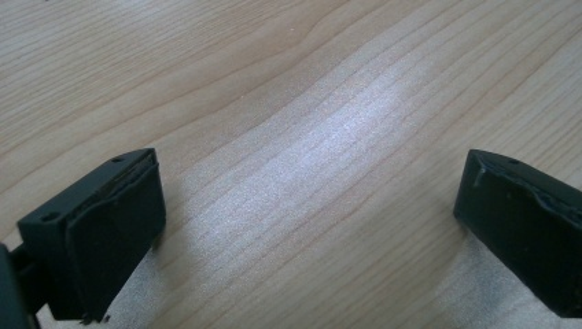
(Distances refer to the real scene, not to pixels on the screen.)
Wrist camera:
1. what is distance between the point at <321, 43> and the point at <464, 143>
approx. 2.9 inches
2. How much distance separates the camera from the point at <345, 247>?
approx. 4.1 inches
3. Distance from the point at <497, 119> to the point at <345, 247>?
approx. 3.2 inches
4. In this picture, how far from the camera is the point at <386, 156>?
approx. 4.6 inches
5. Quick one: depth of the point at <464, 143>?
approx. 4.6 inches
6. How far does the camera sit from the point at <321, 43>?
approx. 5.2 inches
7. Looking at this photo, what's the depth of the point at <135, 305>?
approx. 3.3 inches
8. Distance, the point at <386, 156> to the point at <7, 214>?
approx. 5.5 inches
